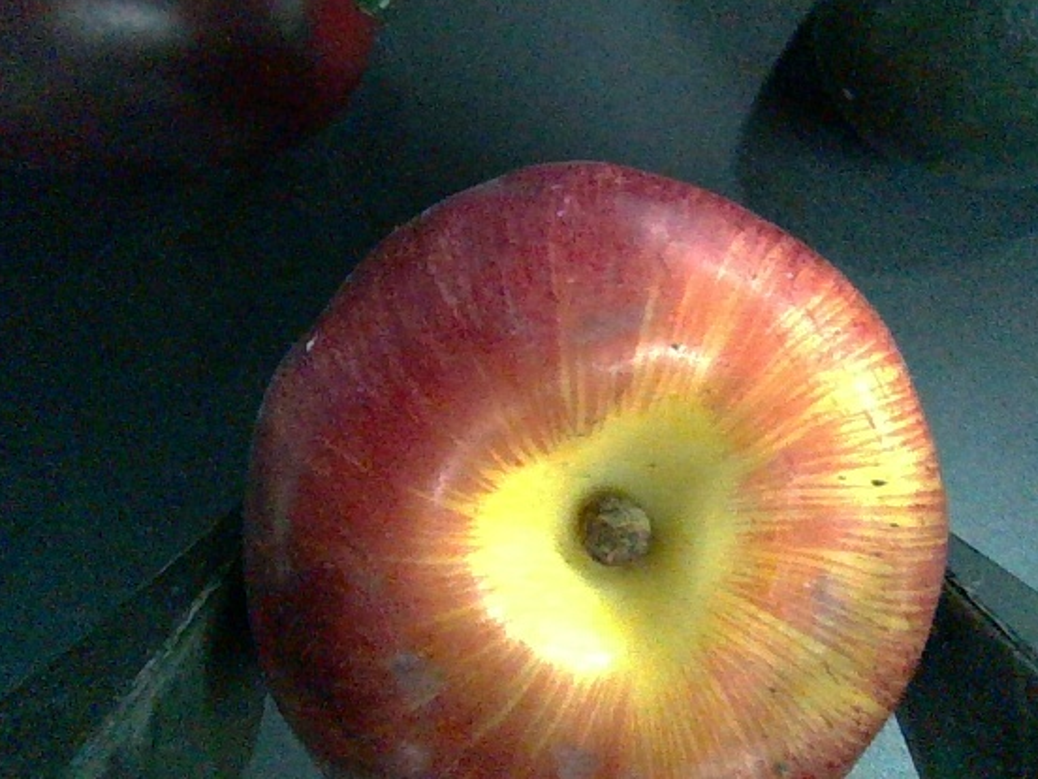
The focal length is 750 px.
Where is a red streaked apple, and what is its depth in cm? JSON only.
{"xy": [595, 492], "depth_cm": 6.8}
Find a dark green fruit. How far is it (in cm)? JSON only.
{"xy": [958, 27], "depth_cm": 9.3}
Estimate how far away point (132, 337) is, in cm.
13.7
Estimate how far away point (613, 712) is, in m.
0.06
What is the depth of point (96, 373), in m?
0.14
